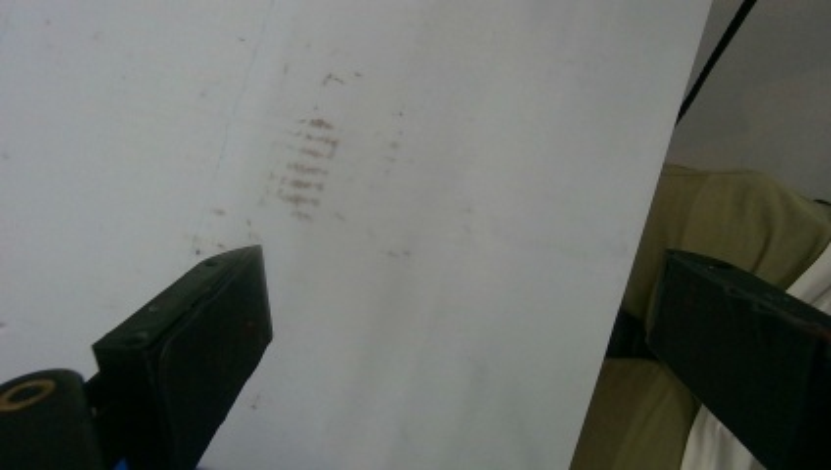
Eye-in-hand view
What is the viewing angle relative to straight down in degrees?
2°
